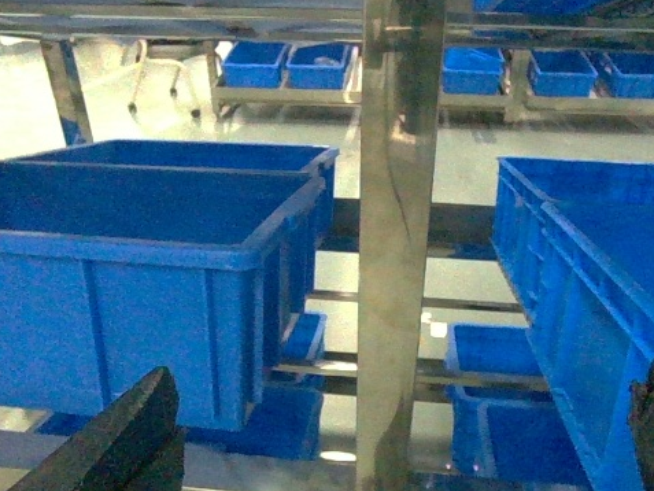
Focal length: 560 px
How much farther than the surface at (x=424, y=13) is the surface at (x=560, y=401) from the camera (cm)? 24.6 cm
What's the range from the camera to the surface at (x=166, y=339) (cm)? 46.0 cm
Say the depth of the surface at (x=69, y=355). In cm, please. 48.2 cm
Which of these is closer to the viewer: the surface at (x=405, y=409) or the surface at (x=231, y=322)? The surface at (x=405, y=409)
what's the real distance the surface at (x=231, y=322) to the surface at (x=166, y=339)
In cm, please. 5.8 cm
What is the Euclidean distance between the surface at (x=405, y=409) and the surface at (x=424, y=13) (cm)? 24.7 cm
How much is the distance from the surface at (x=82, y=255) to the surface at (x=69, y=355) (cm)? 10.5 cm
